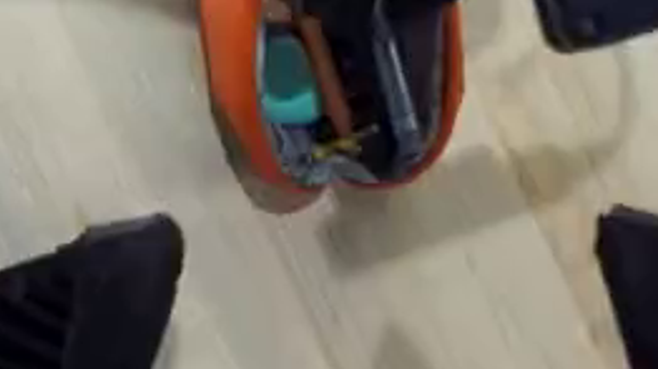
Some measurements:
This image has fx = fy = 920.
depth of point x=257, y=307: 45.1 centimetres
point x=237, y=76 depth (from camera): 37.7 centimetres
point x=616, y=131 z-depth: 51.1 centimetres
